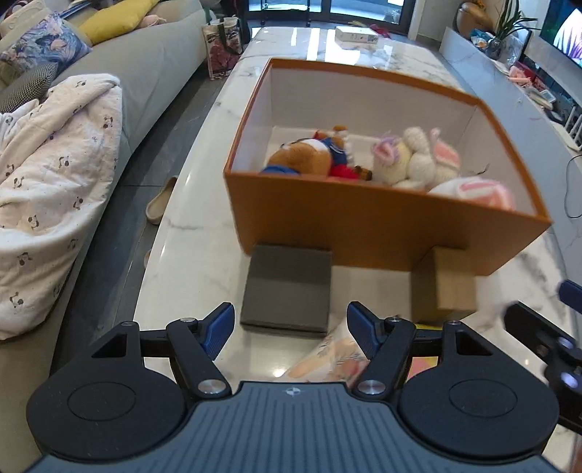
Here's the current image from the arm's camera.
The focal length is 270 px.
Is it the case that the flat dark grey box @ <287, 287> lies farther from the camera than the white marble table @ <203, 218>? No
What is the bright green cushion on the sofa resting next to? The bright cushion is yellow, not green; it's beside a blue patterned one.
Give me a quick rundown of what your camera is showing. A pale marble-patterned table holds a large open cardboard box with soft toys inside, and a dark square item and a small tan box sit in front of it. A light sofa with cushions and a patterned blanket is on the left, and there are glass doors at the far end of the room. Black gripper parts show along the bottom and right edges.
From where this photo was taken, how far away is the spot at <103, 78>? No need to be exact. About 0.47m
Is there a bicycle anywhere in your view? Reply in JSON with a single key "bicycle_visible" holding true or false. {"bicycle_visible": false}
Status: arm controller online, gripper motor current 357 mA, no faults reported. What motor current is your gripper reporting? My gripper motor current is 357 mA.
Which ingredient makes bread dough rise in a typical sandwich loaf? Yeast
